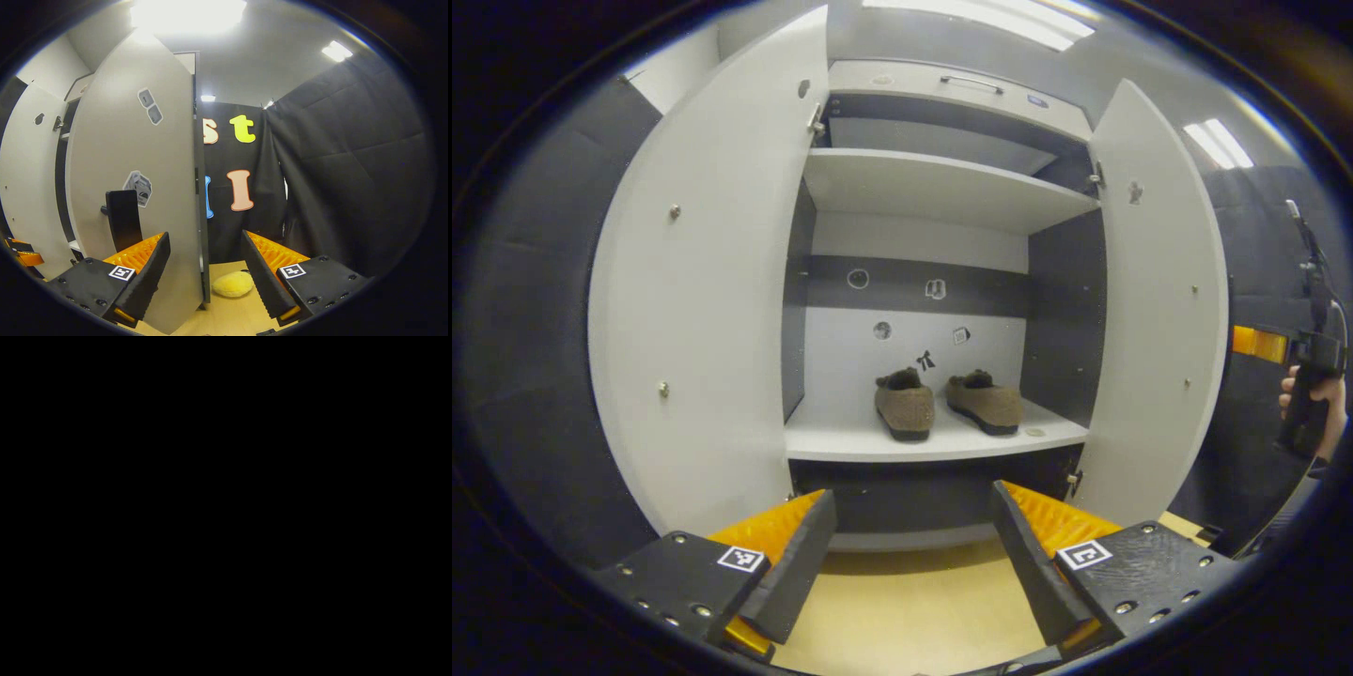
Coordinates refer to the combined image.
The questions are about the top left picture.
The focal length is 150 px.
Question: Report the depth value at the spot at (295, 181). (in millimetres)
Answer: 891mm

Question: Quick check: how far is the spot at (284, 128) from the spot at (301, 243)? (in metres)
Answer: 0.90m

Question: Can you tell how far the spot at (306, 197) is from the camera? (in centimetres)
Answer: 78cm

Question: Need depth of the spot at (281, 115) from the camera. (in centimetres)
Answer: 106cm

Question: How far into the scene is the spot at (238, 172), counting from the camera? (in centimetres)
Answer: 106cm

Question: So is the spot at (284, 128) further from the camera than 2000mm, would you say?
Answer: No

